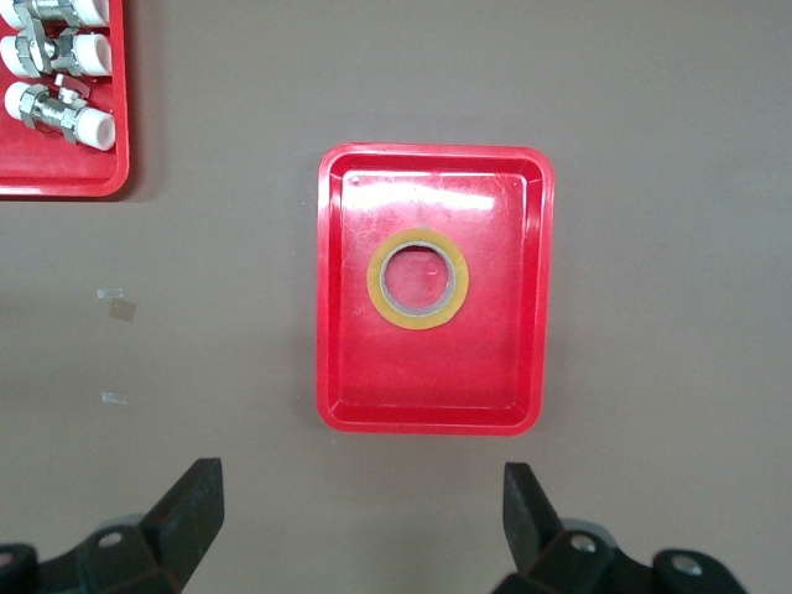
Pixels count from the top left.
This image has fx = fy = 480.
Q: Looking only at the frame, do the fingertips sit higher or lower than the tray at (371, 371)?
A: lower
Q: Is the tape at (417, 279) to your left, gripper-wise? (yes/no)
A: no
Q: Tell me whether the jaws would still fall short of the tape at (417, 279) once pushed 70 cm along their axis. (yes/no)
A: no
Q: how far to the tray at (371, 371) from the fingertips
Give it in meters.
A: 0.427 m
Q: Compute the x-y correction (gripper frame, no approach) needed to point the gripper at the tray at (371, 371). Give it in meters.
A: left by 0.019 m and down by 0.079 m
